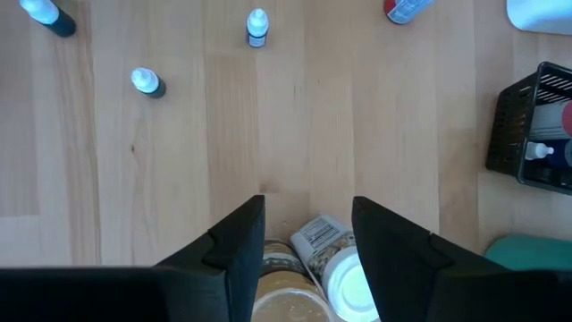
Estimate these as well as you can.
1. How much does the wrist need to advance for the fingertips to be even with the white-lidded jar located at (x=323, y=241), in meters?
0.089 m.
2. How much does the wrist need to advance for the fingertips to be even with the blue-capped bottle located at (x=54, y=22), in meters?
0.151 m.
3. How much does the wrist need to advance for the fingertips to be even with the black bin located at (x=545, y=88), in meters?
0.202 m.
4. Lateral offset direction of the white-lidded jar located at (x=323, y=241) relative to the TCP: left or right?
Right.
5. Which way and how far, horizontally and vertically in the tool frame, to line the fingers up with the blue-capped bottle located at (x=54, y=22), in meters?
0.190 m to the left, 0.076 m up.
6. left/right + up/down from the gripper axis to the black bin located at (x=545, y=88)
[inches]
9.9 in to the right, 0.8 in up.
